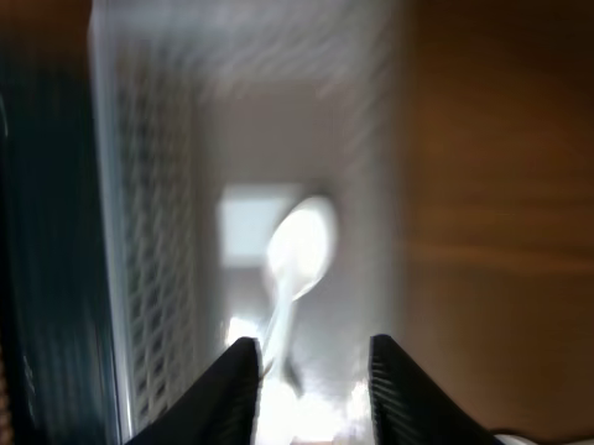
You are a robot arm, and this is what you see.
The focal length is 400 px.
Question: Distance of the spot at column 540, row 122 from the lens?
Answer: It's 9.2 inches away.

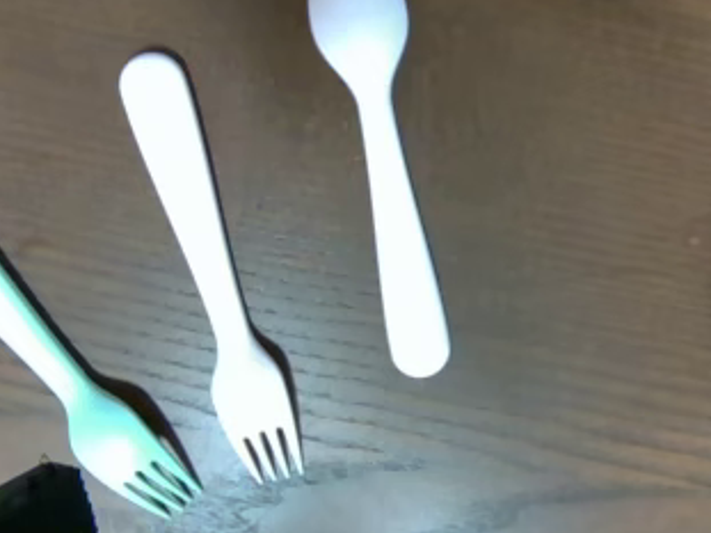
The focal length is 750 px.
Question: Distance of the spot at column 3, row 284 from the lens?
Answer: It's 10.7 inches away.

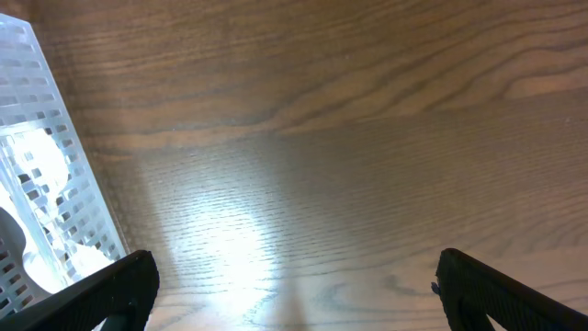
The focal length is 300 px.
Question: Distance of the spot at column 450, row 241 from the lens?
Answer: It's 12.9 inches away.

